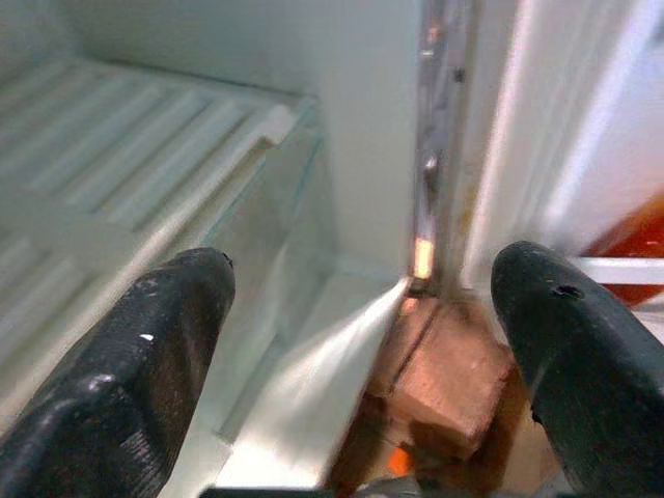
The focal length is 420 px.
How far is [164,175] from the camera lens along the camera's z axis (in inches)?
10.06

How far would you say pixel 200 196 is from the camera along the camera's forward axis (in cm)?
24.5

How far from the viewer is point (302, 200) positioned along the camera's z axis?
1.199ft

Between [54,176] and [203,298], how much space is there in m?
0.243

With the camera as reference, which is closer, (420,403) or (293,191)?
(293,191)

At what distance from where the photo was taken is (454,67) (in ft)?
0.895

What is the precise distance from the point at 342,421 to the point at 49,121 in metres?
0.352

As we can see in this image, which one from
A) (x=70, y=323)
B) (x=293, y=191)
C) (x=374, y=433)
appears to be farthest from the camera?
(x=374, y=433)

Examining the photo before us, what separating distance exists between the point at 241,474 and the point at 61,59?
39.8cm

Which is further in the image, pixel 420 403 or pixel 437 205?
pixel 420 403

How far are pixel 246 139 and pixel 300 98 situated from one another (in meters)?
0.072

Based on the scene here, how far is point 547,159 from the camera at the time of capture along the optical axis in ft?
0.882

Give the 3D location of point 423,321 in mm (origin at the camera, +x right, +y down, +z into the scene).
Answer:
(110, 89, 519)

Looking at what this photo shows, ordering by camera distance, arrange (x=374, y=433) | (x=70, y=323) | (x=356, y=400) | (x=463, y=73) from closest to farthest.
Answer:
(x=70, y=323)
(x=463, y=73)
(x=356, y=400)
(x=374, y=433)

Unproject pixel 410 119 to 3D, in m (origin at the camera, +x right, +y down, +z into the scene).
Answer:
(0.057, -0.097, 0.315)

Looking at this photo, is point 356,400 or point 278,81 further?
point 356,400

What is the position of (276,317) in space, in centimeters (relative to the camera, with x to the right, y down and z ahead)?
(-5.6, 6.7, 40.9)

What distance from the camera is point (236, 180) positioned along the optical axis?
26.8 centimetres

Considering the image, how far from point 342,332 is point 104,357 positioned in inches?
16.14

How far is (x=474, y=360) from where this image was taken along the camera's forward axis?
49.1 centimetres

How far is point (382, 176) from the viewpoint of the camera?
14.68 inches

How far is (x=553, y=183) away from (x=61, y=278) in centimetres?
29.3

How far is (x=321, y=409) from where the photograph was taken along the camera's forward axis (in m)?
0.412
